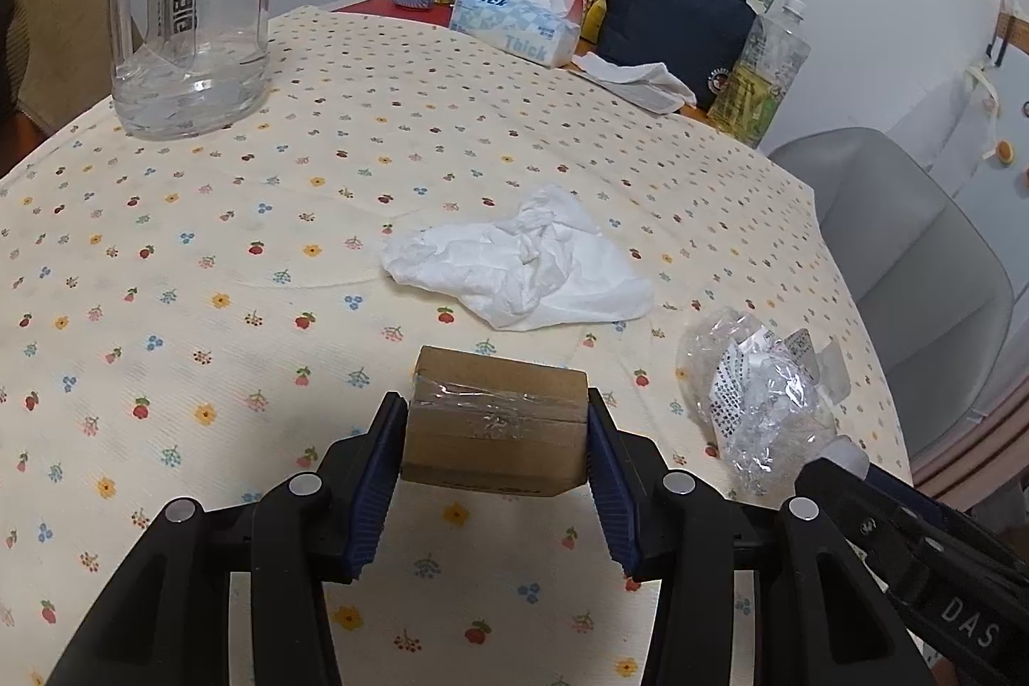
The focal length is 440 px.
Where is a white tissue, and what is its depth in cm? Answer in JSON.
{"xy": [543, 267], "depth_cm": 17.8}
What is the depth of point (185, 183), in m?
0.19
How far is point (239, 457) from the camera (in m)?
0.12
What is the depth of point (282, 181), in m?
0.21
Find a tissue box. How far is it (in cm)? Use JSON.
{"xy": [519, 16], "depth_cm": 42.1}
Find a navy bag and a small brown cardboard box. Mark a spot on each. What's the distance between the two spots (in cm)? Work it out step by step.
Navy bag: pixel (681, 22), depth ≈ 48.8 cm
Small brown cardboard box: pixel (491, 425), depth ≈ 10.1 cm
Offset in the image plane ≈ 48.8 cm
Depth offset = 48.8 − 10.1 = 38.7 cm
Straight-line distance = √(offset in the image plane² + depth offset²) = √(48.8² + 38.7²) = 62.3 cm
